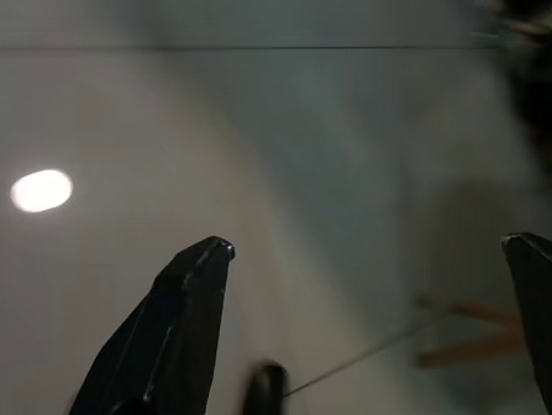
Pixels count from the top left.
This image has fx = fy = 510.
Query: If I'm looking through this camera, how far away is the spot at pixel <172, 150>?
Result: roughly 0.835 m
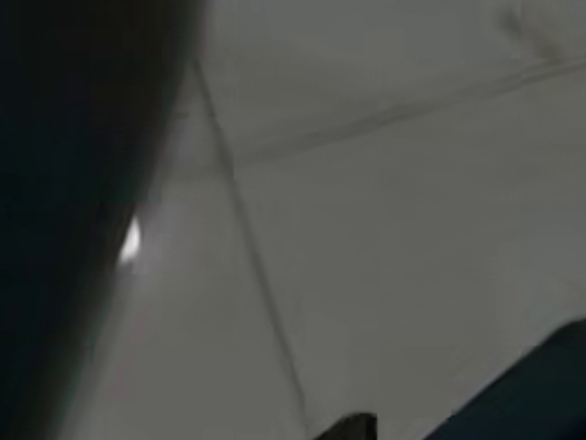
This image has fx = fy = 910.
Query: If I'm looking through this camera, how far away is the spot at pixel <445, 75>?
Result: roughly 0.593 m
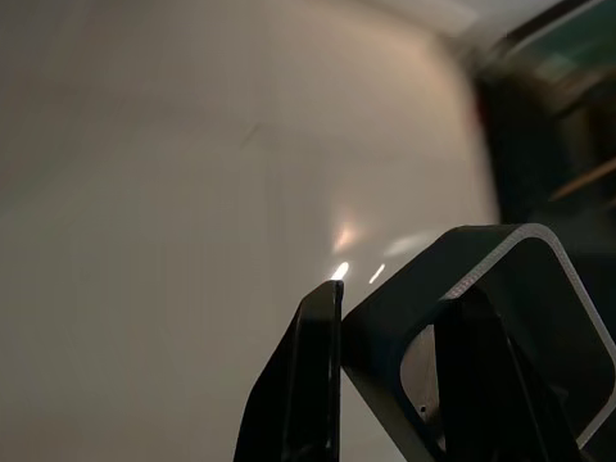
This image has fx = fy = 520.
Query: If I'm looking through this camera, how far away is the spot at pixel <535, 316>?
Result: roughly 0.106 m
